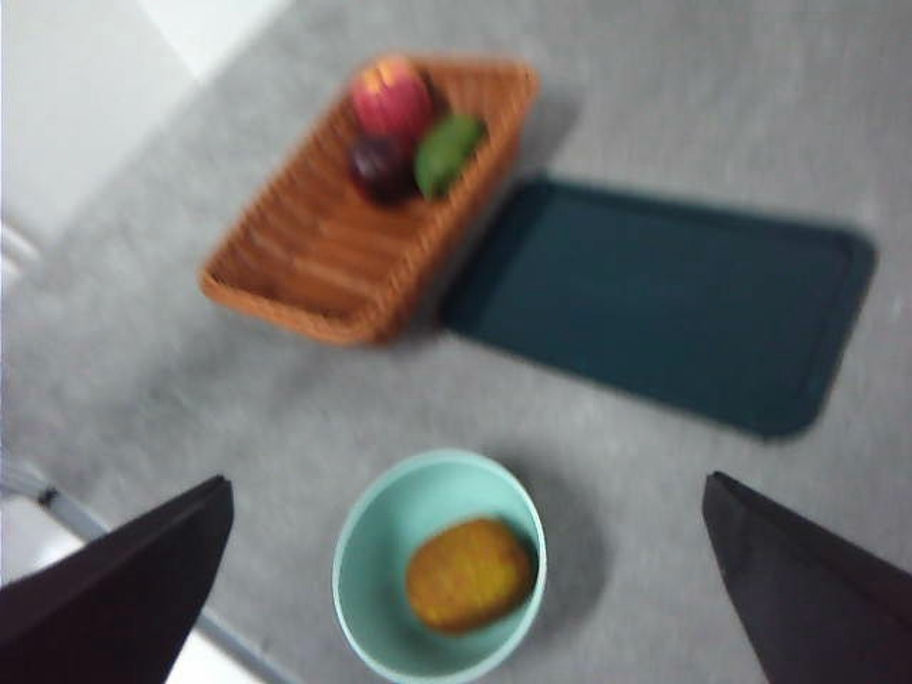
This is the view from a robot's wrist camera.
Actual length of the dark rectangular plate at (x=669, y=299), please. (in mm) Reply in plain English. The estimated length of the dark rectangular plate at (x=669, y=299) is 269 mm.
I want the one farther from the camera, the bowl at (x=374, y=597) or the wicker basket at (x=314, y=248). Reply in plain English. In terms of distance to the camera, between the bowl at (x=374, y=597) and the wicker basket at (x=314, y=248) the larger belongs to the wicker basket.
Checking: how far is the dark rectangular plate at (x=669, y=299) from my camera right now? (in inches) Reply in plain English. The z-distance from the camera to the dark rectangular plate at (x=669, y=299) is 17.3 in.
